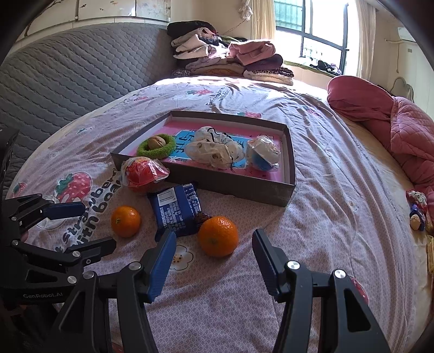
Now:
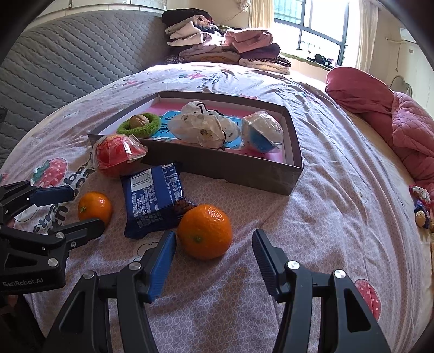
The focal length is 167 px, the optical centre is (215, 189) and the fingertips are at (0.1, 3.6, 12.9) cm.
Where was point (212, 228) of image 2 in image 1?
[223, 233]
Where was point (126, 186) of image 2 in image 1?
[154, 202]
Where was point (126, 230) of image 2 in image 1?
[157, 236]
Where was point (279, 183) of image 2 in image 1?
[277, 197]
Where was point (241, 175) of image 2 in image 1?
[246, 191]
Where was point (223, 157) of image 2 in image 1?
[231, 177]
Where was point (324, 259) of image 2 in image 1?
[311, 257]
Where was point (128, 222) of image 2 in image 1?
[158, 230]
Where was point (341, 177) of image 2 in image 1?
[334, 189]
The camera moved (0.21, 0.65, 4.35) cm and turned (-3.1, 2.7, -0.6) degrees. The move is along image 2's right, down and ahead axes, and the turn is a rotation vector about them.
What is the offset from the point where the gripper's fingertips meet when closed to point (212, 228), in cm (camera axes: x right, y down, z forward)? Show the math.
In image 1: (223, 233)
Lens distortion: small
With the camera's turn undone = (223, 233) rotated by (3.1, -2.7, 0.6) degrees = (215, 223)
Disparity in y = 223 - 228 = -5 px, too small to triangulate
Depth by eye ≈ 10.9 cm
Right of the camera = (x - centre x) * depth / focal length = (212 - 215) * 10.9 / 167 = -0.2 cm
Down from the camera = (y - centre y) * depth / focal length = (228 - 189) * 10.9 / 167 = 2.5 cm
Offset = (right, down, depth) - fingertips = (-0.2, 2.5, 10.9) - (0.1, 3.6, 12.9) = (-0.3, -1.1, -2.0) cm
Between the fingers? maybe
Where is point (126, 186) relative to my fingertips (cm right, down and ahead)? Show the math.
In image 1: (154, 202)
Lens distortion: too large to triangulate
Depth by eye ≈ 13.9 cm
Right of the camera ≈ -8.2 cm
Down from the camera ≈ -0.3 cm
Offset = (right, down, depth) - fingertips = (-8.2, -0.3, 13.9) - (0.1, 3.6, 12.9) = (-8.3, -3.9, 1.0) cm
Between the fingers? no
